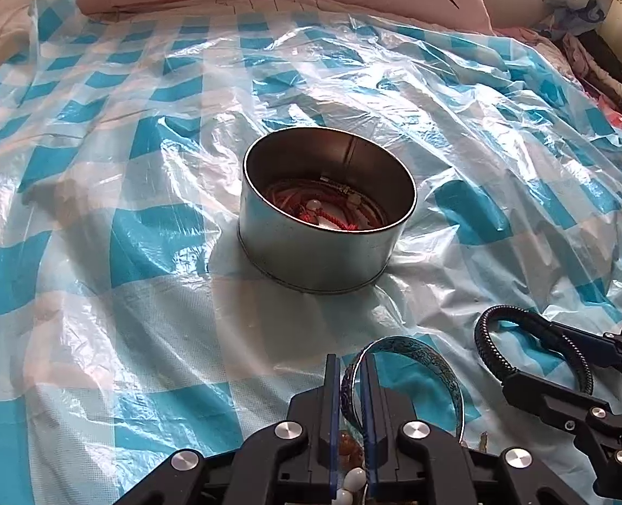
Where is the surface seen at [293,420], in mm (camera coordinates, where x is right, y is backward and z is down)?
(-6, -83, 46)

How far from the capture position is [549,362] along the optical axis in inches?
6.03

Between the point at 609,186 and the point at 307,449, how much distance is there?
51.5 centimetres

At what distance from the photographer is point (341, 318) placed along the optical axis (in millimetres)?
172

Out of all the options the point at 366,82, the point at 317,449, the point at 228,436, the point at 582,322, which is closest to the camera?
the point at 317,449

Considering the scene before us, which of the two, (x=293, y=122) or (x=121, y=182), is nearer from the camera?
(x=121, y=182)

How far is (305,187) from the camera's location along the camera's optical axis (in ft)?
0.746

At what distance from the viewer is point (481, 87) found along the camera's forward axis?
1.587 feet

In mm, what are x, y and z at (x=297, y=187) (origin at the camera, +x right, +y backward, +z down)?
(-9, -225, -44)

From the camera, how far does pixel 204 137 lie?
0.798ft

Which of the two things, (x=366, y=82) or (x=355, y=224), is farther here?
(x=366, y=82)

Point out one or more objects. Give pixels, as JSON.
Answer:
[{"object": "silver bangle", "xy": [451, 384]}]

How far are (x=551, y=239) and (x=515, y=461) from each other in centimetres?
23.5

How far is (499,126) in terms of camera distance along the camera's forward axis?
0.348m

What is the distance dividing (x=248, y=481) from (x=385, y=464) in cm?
3.3

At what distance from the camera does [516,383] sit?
0.128 meters

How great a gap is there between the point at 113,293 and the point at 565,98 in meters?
0.728

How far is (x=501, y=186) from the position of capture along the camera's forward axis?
0.240 meters
